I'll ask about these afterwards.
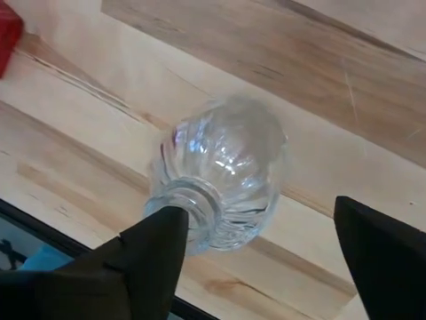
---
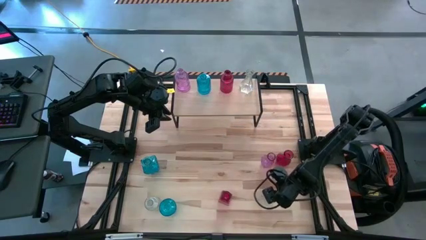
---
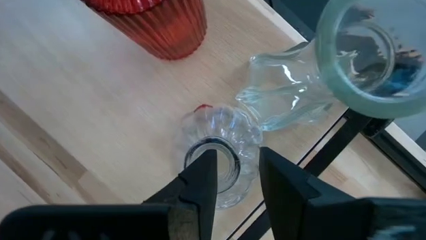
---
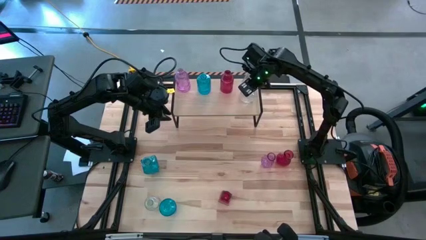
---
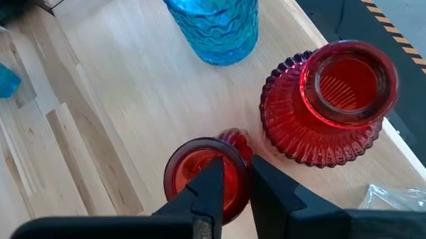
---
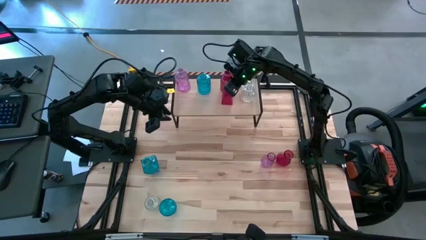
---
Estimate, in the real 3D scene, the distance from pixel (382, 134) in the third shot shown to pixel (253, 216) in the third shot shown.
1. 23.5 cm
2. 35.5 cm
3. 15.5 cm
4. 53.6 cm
1. 23.5 cm
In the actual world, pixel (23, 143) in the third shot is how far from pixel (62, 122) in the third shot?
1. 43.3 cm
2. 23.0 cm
2. 23.0 cm
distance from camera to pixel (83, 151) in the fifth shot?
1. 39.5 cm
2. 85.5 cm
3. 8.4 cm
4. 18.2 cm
1. 39.5 cm
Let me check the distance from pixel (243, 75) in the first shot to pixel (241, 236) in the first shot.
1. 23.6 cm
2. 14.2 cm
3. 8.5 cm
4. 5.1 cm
3. 8.5 cm
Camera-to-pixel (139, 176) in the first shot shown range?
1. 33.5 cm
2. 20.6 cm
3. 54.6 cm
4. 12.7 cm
2. 20.6 cm
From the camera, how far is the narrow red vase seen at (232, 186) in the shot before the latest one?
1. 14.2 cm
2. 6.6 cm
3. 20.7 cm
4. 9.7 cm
4. 9.7 cm
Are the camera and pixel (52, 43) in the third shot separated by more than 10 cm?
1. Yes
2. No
1. Yes
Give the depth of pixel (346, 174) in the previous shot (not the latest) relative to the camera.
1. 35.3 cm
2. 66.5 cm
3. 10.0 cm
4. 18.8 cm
4. 18.8 cm
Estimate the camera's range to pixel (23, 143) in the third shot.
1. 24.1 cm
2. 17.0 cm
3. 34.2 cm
3. 34.2 cm
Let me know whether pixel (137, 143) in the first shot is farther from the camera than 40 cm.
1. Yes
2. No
2. No
